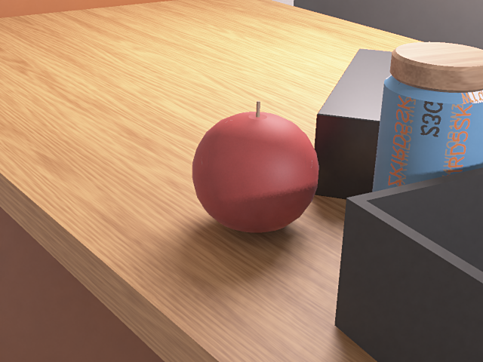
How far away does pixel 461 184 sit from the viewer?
1.411 feet

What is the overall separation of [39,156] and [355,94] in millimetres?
251

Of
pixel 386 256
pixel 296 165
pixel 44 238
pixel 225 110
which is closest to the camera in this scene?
pixel 386 256

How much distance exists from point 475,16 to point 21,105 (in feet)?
2.176

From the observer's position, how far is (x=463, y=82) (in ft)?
1.464

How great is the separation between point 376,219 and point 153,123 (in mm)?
372

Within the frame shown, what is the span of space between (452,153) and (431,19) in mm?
770

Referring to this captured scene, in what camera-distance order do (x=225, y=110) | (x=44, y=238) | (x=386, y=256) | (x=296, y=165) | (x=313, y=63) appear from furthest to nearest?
(x=313, y=63) → (x=225, y=110) → (x=44, y=238) → (x=296, y=165) → (x=386, y=256)

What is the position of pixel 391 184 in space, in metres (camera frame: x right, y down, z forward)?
(0.090, 0.002, 0.482)

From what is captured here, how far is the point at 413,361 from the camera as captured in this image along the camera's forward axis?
0.376 m

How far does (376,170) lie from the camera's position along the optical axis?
0.496 metres

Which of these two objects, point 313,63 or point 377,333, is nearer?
point 377,333

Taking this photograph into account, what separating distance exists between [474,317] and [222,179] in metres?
0.197

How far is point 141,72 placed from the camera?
0.869 m

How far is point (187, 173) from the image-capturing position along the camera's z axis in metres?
0.614

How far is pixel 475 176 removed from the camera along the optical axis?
0.433m

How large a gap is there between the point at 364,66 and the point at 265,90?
0.534ft

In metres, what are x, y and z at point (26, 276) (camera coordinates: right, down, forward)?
(-0.336, 0.149, 1.253)

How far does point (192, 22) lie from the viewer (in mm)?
1106

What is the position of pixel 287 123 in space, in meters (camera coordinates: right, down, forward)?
(0.029, -0.036, 0.509)

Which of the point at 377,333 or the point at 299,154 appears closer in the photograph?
the point at 377,333

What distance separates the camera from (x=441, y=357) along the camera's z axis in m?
0.358

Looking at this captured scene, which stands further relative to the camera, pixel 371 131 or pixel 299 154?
pixel 371 131
